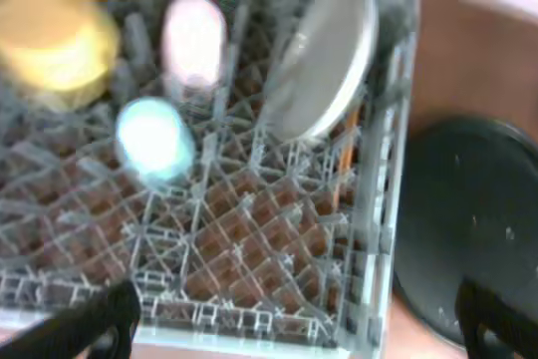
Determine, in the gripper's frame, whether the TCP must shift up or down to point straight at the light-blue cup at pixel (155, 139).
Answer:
It's down in the gripper's frame.
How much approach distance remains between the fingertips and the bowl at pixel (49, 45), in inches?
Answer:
Still 10.3 in.
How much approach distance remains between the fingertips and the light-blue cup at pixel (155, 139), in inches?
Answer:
Still 8.6 in.
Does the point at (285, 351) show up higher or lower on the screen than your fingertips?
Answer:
In the picture, the point at (285, 351) appears lower than the fingertips.
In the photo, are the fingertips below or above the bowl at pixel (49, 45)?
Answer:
In the photo, the fingertips are below the bowl at pixel (49, 45).
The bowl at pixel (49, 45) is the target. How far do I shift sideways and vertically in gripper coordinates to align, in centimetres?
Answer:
Go 24.1 cm to the left and 5.3 cm up.
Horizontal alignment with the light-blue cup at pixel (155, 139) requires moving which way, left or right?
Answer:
Left!
